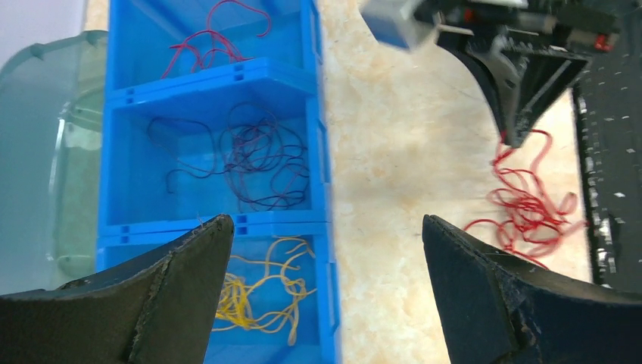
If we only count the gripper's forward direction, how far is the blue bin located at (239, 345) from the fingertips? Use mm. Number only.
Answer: 21
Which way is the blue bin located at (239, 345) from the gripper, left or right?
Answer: left
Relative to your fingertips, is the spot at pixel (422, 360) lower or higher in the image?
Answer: lower
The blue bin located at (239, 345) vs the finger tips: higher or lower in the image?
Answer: lower
